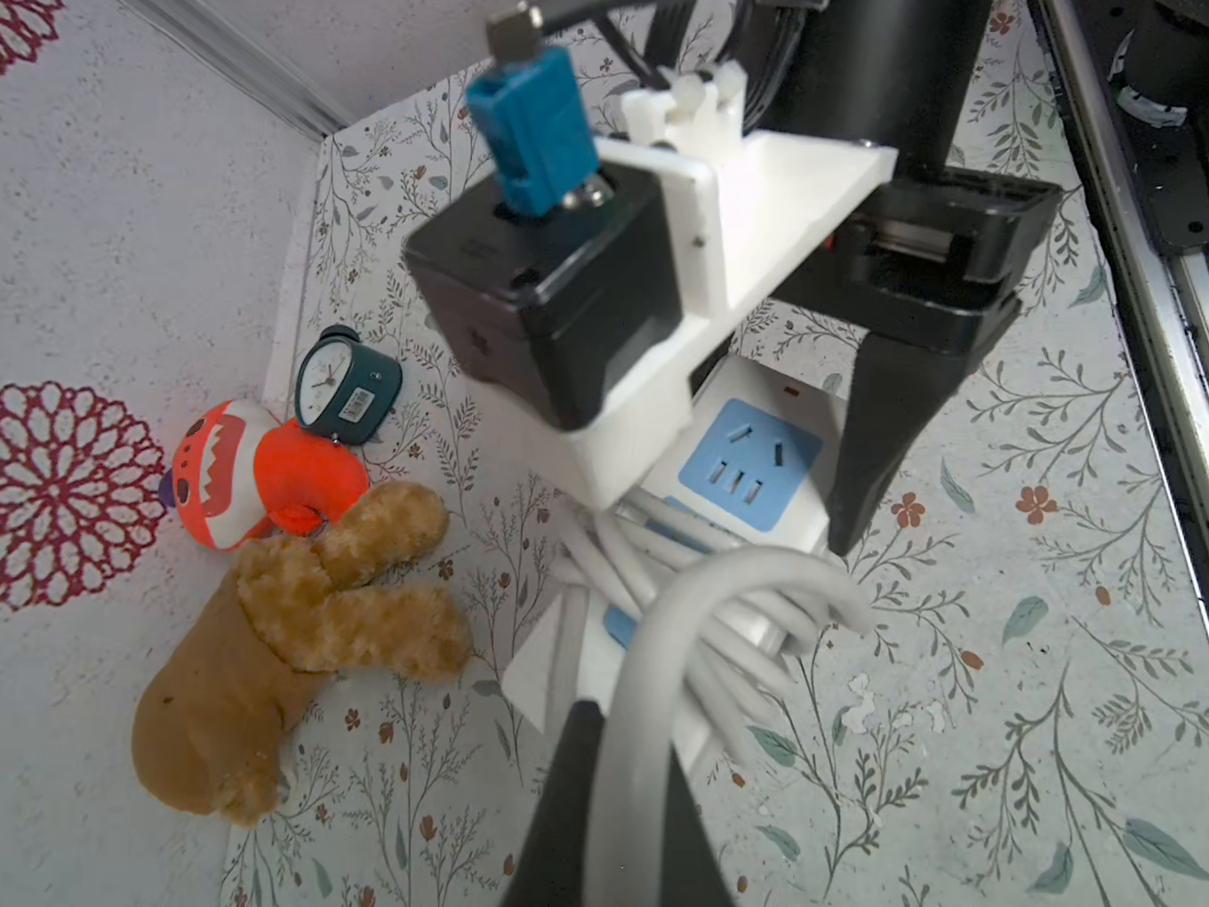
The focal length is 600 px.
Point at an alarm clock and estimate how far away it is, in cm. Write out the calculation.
Position in the image: (348, 378)
Endpoints: (315, 434), (370, 347)
Span in pixels = √((370 - 315)² + (434 - 347)²) = 103 px
Real span ≈ 8.8 cm
Distance = focal length × real span / span in pixels = 600 × 8.8 / 103 = 51.3 cm
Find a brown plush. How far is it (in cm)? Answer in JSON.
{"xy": [294, 619], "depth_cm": 43.0}
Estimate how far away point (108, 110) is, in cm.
55.0
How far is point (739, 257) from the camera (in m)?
0.11
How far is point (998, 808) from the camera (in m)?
0.30
